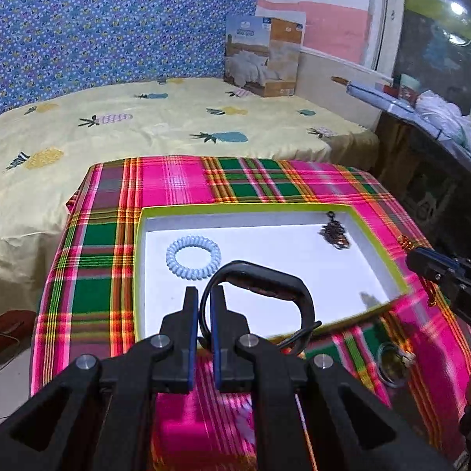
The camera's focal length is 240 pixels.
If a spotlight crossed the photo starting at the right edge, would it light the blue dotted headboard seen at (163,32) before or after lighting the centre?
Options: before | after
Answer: after
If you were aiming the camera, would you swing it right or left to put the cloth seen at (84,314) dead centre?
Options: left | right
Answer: left
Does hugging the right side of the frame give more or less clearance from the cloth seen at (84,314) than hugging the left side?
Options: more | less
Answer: more
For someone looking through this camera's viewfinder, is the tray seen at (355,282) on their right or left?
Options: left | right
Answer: right
